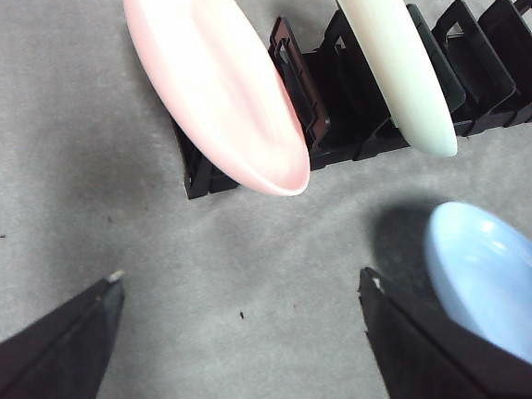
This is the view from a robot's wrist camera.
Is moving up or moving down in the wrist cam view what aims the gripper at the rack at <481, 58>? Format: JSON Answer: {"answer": "up"}
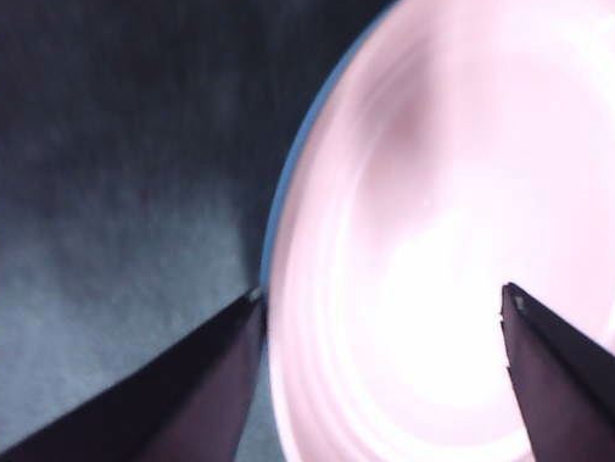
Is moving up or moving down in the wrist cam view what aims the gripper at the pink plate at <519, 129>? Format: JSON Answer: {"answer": "up"}
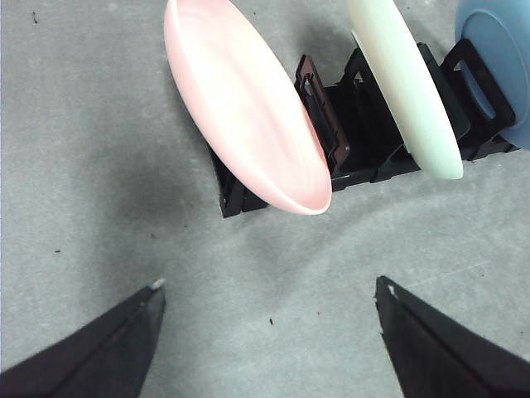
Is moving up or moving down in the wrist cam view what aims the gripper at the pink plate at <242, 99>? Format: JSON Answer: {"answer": "up"}
